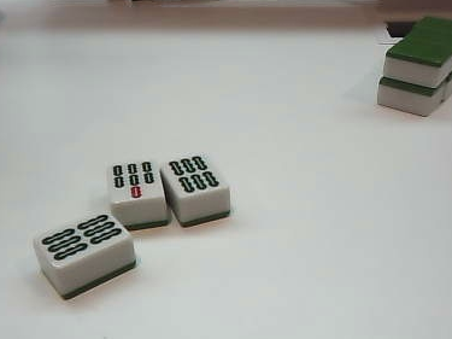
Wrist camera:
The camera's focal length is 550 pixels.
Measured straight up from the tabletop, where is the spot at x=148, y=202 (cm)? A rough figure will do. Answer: It's 2 centimeters up.
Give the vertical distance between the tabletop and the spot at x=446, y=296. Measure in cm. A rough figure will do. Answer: It's 0 centimeters up.
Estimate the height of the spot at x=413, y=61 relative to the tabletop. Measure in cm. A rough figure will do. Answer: Its height is 4 centimeters.
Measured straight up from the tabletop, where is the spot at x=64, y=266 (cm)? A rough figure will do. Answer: Its height is 2 centimeters.
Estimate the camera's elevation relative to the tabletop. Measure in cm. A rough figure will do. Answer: It's 20 centimeters up.
